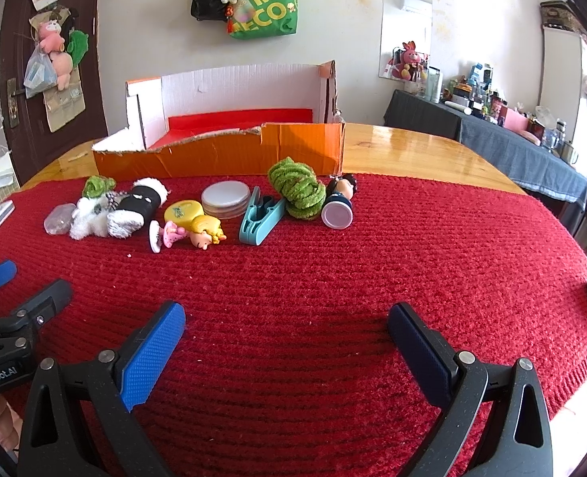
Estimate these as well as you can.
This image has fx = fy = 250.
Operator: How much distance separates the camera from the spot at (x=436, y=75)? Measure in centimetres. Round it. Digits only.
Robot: 80
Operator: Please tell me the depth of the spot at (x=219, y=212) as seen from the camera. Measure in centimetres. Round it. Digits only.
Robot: 17
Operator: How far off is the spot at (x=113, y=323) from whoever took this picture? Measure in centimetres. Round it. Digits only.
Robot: 10
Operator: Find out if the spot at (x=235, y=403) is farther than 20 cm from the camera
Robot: No
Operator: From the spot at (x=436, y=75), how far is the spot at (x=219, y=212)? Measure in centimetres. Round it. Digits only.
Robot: 119
